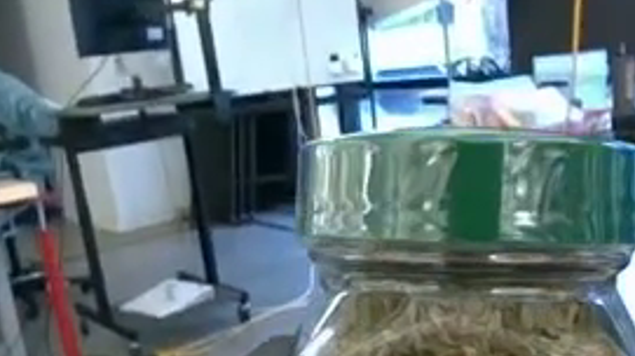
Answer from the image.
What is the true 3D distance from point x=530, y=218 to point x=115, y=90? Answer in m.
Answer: 3.14 m.
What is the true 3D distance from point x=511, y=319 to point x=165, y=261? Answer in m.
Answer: 4.04 m.
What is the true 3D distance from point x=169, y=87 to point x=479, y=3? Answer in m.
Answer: 1.30 m.
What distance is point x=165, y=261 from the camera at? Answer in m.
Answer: 4.01 m.
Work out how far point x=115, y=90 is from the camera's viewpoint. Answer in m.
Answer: 3.09 m.
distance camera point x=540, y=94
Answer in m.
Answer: 2.37 m.
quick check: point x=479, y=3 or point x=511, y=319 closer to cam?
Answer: Point x=511, y=319.
